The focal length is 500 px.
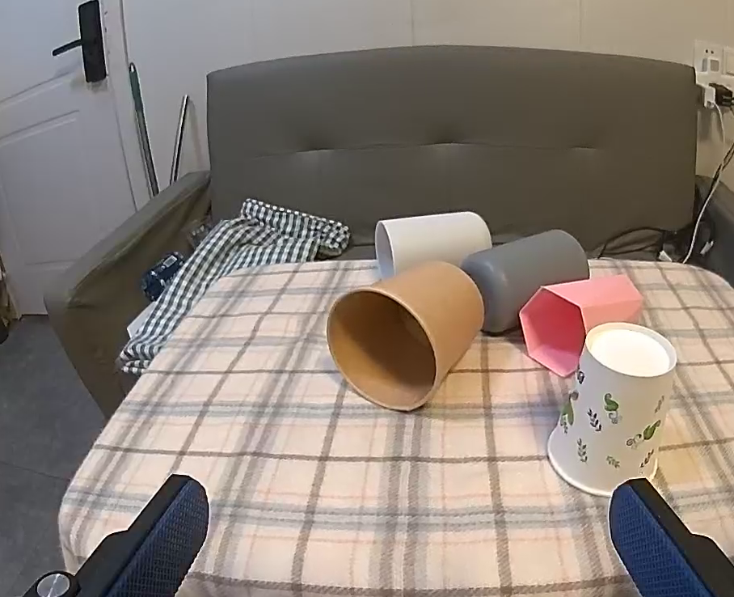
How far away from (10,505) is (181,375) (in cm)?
98.0

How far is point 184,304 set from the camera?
0.903 m

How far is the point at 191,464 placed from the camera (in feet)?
1.001

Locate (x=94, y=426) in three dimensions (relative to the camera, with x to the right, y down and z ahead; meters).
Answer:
(-0.734, 0.322, 1.153)

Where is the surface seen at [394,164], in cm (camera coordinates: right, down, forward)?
(6.0, -30.3, 109.8)

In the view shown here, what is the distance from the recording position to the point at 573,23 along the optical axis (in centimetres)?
98.2

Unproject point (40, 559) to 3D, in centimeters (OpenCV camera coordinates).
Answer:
(-70.8, 52.4, 77.8)

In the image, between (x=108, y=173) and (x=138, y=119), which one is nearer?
(x=138, y=119)

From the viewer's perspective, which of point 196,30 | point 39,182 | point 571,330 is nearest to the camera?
point 571,330

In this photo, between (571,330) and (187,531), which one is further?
(571,330)

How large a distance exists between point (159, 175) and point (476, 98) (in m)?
0.923

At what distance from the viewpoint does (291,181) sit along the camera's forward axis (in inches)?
45.54

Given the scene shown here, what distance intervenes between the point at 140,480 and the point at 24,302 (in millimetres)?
1962

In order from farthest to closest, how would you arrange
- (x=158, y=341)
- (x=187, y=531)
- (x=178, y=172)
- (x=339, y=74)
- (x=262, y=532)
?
(x=178, y=172), (x=339, y=74), (x=158, y=341), (x=262, y=532), (x=187, y=531)

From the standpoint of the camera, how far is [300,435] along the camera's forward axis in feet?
1.065

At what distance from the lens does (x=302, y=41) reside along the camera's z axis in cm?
113.1

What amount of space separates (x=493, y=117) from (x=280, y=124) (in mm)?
491

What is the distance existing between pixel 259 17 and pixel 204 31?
0.163 meters

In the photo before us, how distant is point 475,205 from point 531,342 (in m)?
0.755

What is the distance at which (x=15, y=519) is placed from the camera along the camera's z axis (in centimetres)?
86.8

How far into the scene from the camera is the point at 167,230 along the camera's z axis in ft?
3.561

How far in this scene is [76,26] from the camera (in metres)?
1.176

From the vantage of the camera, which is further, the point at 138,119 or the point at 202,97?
the point at 202,97
